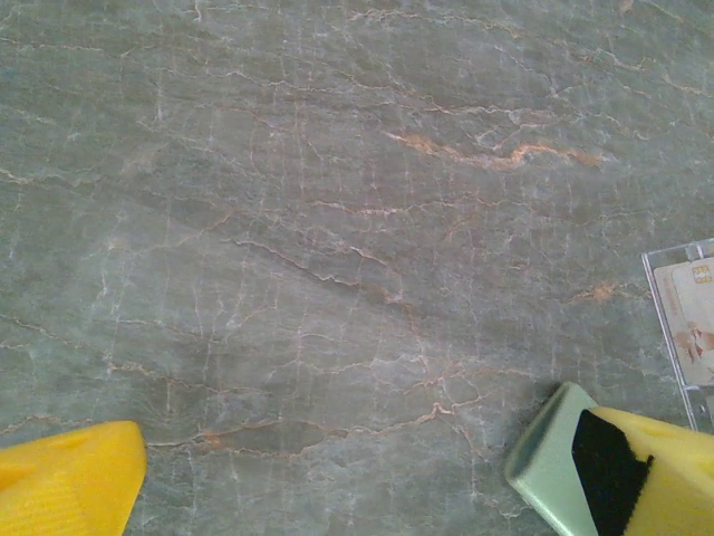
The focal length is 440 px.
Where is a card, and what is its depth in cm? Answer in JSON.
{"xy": [685, 284], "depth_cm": 30.8}
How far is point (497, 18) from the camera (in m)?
0.323
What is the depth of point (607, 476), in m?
0.082
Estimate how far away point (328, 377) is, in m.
0.235
